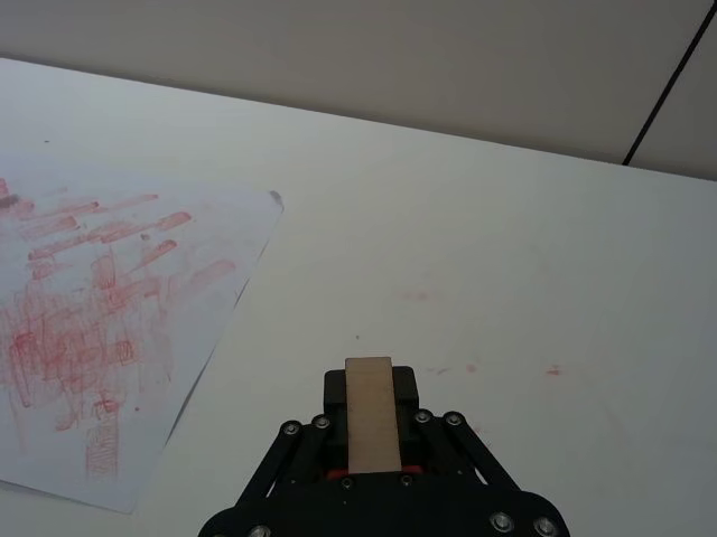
Tell me how much more distant the spot at 109,258 is than the spot at 14,341. -> 38 millimetres
Check if the spot at 466,355 is closer to camera than the stamp near 370,415. -> Nope
What's the camera's distance to the spot at 638,129? -> 374 millimetres
What's farther from the viewpoint: the spot at 291,140 or the spot at 342,450? -> The spot at 291,140
